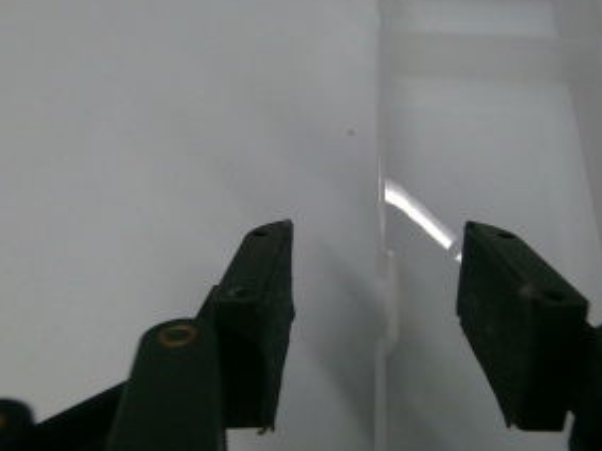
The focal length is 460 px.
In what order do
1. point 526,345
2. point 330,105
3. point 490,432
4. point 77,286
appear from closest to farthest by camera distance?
point 526,345
point 490,432
point 77,286
point 330,105

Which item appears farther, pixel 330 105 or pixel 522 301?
pixel 330 105

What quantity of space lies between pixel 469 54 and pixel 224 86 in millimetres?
93

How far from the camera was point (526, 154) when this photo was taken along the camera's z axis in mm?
153

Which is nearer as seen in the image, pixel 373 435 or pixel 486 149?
pixel 373 435

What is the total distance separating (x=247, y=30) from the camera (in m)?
0.184

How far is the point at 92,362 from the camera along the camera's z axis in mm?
134

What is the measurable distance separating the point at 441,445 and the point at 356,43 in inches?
5.58

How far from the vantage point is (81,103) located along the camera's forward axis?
0.173 m

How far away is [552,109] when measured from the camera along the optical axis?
0.524ft

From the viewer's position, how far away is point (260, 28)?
184 mm

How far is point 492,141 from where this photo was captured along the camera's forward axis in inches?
6.12

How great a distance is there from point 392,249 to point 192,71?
10.1cm

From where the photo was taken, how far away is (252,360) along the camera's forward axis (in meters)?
0.072

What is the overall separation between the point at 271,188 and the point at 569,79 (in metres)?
0.117

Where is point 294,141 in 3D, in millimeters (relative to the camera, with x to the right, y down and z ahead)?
(-2, -29, 160)

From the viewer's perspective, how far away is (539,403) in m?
0.071

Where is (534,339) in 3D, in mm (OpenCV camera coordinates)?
(36, 17, 69)

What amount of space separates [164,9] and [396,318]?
153 mm

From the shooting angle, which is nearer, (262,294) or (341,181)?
(262,294)

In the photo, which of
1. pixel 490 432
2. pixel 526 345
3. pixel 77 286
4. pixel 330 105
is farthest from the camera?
pixel 330 105

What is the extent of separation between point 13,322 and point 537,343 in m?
0.140

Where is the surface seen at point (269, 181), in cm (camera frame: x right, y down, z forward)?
(-1.0, -1.4, 15.4)
